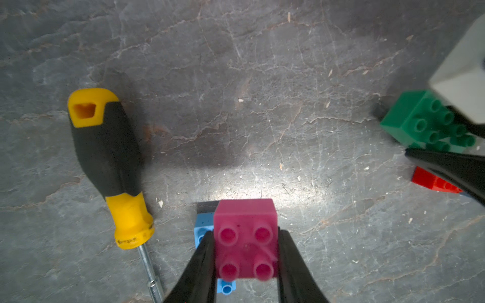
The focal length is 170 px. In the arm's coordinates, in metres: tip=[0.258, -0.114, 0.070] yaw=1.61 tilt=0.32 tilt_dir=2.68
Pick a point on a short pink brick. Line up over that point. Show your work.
Short pink brick: pixel (245, 236)
Going straight down, the gripper lands at: (244, 243)
Offset right in the picture: about -0.002 m
Offset up in the picture: about 0.012 m
Picture right, in the arm's axes = (cos(yaw), sin(yaw)) = (cos(1.61), sin(1.61)) = (-0.039, 0.999)
Picture up, in the arm's axes = (-sin(yaw), cos(yaw)) = (-0.999, -0.039)
Move = offset right * picture right + offset up * picture up = -0.002 * (-0.039, 0.999) + 0.012 * (-0.999, -0.039) = (-0.012, -0.002) m
New position = tip + move = (0.258, -0.114) + (-0.012, -0.002) = (0.246, -0.116) m
Distance to move = sqrt((-0.012)^2 + (-0.002)^2) = 0.012 m
Lined up to begin with (within 0.02 m)? 0.012 < 0.02, so yes
